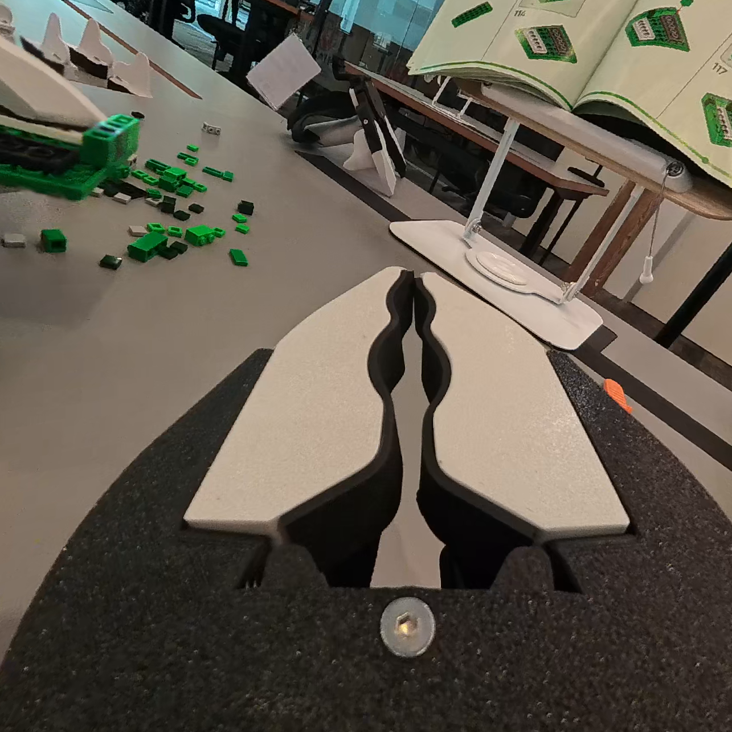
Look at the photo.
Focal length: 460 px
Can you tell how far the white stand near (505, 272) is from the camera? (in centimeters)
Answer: 46.4 centimeters
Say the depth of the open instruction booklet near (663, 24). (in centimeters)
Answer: 30.3 centimeters
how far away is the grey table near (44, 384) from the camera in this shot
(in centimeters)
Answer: 19.0 centimeters
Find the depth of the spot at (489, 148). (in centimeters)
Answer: 159.8 centimeters
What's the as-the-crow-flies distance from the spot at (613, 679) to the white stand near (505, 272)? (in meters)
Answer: 0.455 meters
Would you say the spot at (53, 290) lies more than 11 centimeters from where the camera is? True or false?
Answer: True
